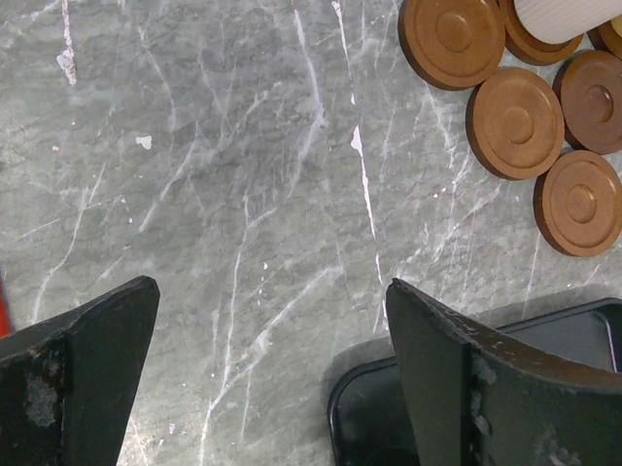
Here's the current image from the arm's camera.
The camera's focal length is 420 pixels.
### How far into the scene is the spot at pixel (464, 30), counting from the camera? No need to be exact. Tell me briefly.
The depth is 41 cm.

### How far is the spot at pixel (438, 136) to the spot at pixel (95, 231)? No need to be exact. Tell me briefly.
I'd say 31 cm.

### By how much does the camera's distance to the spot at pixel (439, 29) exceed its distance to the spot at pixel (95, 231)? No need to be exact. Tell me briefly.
The spot at pixel (439, 29) is 9 cm farther back.

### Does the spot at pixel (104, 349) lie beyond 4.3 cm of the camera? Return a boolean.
True

